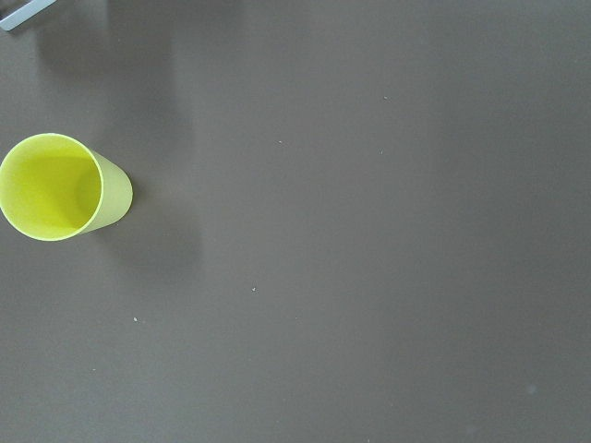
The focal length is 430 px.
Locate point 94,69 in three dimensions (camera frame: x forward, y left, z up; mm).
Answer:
(350, 164, 126)

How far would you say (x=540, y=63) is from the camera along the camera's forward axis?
377 millimetres

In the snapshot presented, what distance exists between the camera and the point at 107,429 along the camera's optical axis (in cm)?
34.7

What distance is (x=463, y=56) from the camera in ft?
1.23

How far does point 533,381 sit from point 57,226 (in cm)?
39.4

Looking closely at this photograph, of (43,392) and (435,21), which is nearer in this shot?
(43,392)

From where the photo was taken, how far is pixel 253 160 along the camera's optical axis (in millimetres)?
354

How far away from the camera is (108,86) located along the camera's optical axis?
350 mm

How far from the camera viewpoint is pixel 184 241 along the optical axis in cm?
35.0

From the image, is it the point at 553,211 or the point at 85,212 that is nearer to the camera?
the point at 85,212

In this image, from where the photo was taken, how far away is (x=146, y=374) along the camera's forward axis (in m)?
0.35

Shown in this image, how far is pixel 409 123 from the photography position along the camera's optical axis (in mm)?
370

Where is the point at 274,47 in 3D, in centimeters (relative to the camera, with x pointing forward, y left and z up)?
(35.7, 1.8, 14.7)

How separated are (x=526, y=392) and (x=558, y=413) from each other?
3.3 centimetres

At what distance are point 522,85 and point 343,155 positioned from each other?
0.17 meters

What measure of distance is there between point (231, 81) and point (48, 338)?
25.6 cm

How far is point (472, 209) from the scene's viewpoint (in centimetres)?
36.9

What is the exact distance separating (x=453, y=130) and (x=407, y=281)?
13.8 centimetres

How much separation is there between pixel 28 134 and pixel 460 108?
0.36 metres

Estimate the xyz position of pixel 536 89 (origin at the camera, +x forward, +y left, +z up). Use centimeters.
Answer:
(37.7, -21.2, 11.9)
